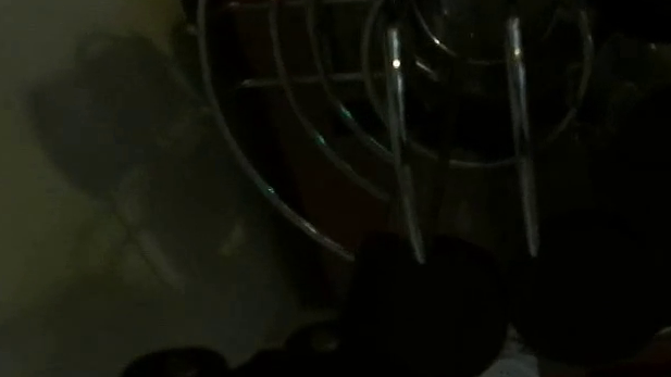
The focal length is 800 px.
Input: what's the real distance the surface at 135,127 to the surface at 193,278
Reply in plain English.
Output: Taking depth into account, the surface at 135,127 and the surface at 193,278 are 0.078 meters apart.
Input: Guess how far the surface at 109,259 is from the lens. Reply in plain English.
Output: The estimated depth of the surface at 109,259 from the camera is 0.353 meters.
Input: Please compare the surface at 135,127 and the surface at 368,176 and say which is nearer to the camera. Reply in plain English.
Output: Checking the surface at 135,127 against the surface at 368,176, the one with less depth is the surface at 135,127.
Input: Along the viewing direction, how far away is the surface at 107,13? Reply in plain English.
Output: The range from the camera to the surface at 107,13 is 0.382 meters.
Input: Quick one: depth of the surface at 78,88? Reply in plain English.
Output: The camera is separated from the surface at 78,88 by 0.356 meters.
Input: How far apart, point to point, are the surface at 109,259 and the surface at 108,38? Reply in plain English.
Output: Measured in 3D, the distance from the surface at 109,259 to the surface at 108,38 is 0.101 meters.
